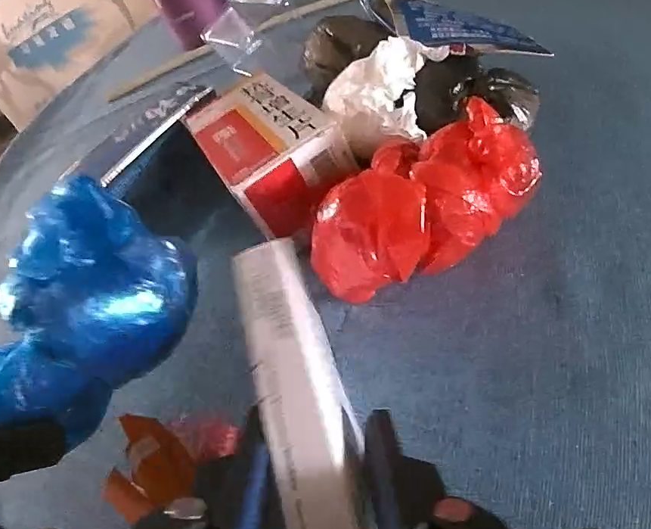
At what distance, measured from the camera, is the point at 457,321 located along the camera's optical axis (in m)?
0.171

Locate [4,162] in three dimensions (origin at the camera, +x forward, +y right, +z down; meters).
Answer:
(0.421, -0.354, -0.121)

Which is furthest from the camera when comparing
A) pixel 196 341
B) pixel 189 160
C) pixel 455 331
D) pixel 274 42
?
pixel 274 42

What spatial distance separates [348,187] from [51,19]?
1.318m

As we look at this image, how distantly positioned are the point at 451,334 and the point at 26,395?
0.154 meters

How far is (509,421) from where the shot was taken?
14.3 centimetres

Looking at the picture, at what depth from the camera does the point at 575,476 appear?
12.5cm

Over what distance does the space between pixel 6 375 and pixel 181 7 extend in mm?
381

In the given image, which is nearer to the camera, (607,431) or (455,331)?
(607,431)

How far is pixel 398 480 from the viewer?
0.286 ft

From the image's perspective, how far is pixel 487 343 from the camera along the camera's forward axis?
0.162 meters

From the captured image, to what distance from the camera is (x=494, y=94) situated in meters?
0.189

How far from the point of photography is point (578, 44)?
0.815 ft

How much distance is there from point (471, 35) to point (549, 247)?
9.8cm

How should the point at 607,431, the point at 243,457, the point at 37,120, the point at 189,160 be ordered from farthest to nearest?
the point at 37,120, the point at 189,160, the point at 607,431, the point at 243,457

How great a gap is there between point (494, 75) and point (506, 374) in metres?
0.134

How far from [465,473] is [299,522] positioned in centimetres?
6.7

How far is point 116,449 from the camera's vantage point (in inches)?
7.16

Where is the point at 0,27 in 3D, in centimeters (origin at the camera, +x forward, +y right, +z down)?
(104.6, -99.5, -76.2)

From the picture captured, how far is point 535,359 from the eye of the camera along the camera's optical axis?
15.3cm

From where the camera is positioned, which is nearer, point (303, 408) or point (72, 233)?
point (303, 408)

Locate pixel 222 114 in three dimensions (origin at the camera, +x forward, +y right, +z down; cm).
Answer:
(21.3, -4.9, -7.3)

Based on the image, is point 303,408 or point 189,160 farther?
point 189,160
